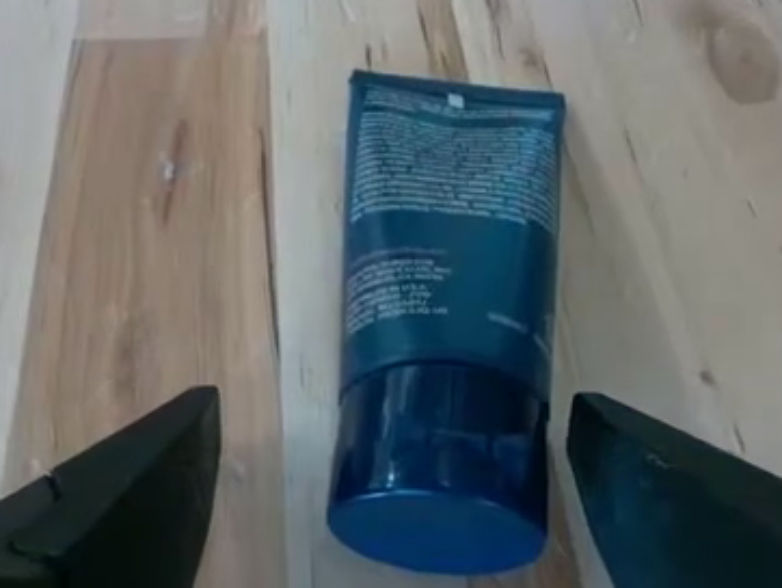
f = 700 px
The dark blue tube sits 2 centimeters from the gripper's fingertips.
